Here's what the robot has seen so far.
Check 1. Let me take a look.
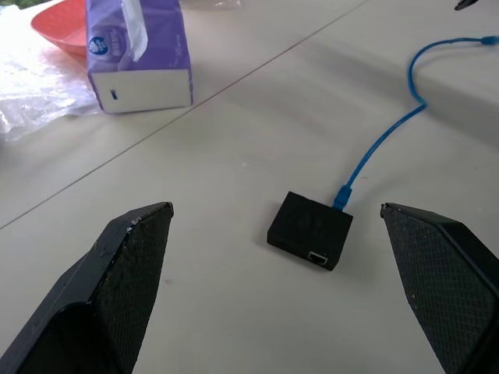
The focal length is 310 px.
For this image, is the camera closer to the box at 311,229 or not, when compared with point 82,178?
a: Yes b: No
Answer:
a
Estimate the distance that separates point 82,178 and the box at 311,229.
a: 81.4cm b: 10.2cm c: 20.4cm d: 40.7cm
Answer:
c
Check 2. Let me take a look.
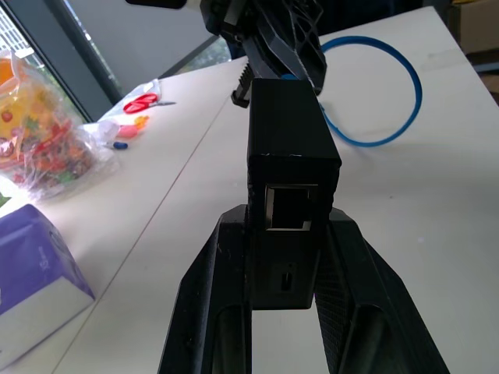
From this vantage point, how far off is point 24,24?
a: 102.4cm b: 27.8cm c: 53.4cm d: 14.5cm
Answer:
a
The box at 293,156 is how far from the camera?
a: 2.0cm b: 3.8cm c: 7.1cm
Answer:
c
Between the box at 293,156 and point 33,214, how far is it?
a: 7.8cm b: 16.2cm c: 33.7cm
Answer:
c
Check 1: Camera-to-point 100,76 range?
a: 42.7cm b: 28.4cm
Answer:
b
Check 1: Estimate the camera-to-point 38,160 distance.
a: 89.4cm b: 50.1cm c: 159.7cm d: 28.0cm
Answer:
d
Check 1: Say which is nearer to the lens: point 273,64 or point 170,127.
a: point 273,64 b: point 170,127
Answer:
b
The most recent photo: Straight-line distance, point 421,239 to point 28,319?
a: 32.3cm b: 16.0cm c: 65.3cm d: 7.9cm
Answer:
a
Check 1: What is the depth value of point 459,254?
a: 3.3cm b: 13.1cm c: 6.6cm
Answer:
c
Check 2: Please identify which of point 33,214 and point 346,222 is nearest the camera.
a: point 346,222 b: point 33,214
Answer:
a
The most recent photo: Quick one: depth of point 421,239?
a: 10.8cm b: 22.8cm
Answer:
b
